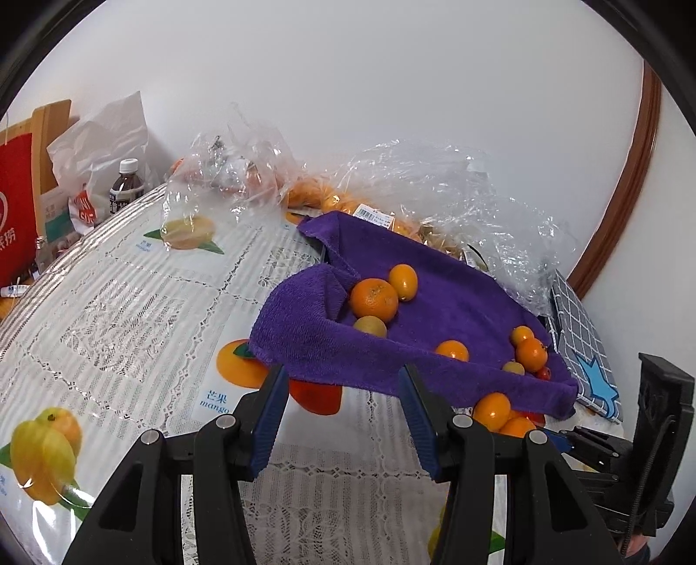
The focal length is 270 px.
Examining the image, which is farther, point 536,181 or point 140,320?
point 536,181

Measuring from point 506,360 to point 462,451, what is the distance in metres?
0.26

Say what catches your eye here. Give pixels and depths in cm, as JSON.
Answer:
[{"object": "bottle", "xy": [126, 186], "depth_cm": 26.2}, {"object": "tablecloth", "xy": [130, 304], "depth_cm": 14.9}]

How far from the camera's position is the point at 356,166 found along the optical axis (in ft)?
1.29

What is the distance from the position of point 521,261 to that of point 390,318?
1.055 ft

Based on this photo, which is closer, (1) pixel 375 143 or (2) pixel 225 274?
(2) pixel 225 274

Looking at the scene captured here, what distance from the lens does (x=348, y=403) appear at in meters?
0.17

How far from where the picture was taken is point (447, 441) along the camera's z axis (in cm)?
7.0

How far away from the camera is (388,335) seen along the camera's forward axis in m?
0.23

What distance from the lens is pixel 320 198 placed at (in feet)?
1.30

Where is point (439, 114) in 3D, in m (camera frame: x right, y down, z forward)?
(0.174, -0.341, 0.378)

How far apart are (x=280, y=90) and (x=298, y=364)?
1.504 feet

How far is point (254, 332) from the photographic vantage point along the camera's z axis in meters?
0.16

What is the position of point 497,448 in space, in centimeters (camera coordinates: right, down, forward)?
(4.7, 4.5, 6.3)

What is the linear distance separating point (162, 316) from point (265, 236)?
0.16 meters

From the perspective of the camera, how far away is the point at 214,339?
0.16 m

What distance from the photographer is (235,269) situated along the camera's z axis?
8.79 inches
